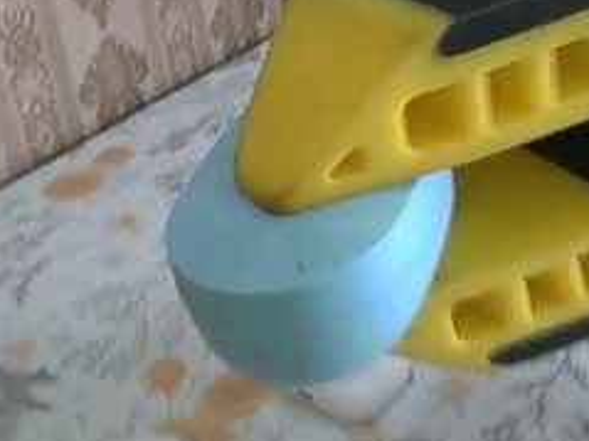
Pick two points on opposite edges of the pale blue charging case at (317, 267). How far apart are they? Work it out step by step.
Physical span ≈ 4.1 cm
Edge pixels: (165, 232), (424, 292)
Apparent span = √((424 − 165)² + (292 − 232)²) = 266 px
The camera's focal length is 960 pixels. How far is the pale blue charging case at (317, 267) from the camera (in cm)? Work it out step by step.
Distance = focal length × physical span / apparent span = 960 × 4.1 / 266 = 14.8 cm
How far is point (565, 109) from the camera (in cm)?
14.6
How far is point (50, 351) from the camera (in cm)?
47.3
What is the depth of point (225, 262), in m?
0.141
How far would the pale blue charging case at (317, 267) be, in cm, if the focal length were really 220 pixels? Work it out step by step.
Distance = focal length × physical span / apparent span = 220 × 4.1 / 266 = 3.4 cm
